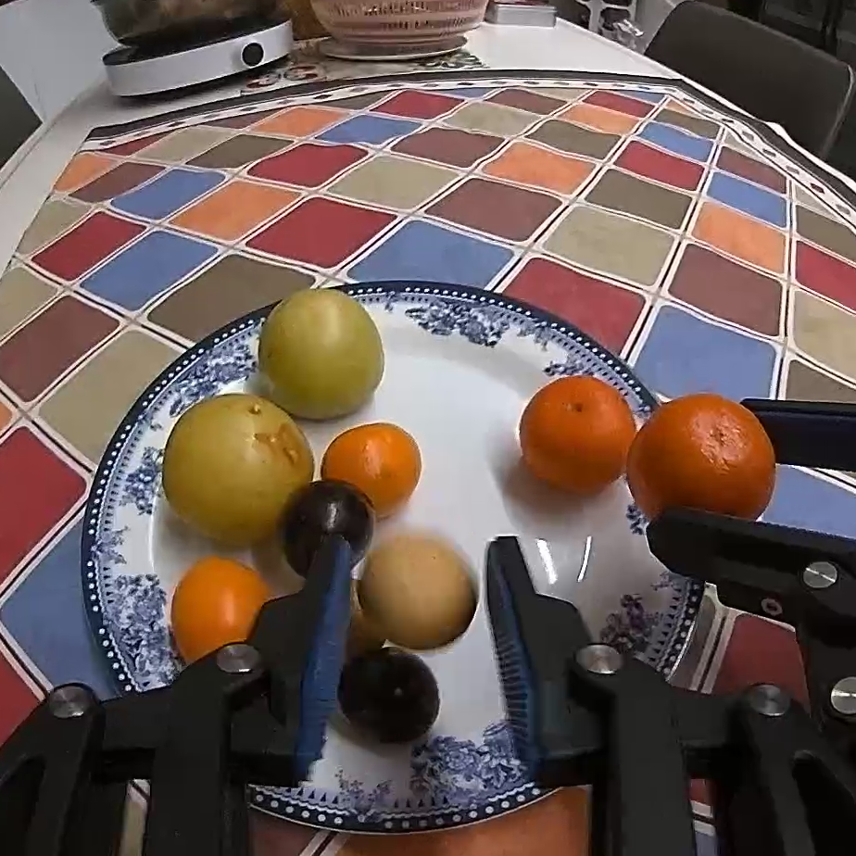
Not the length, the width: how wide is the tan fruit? 2.3 cm
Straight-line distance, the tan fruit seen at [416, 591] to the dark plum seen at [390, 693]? 4.7 cm
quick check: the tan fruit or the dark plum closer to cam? the tan fruit
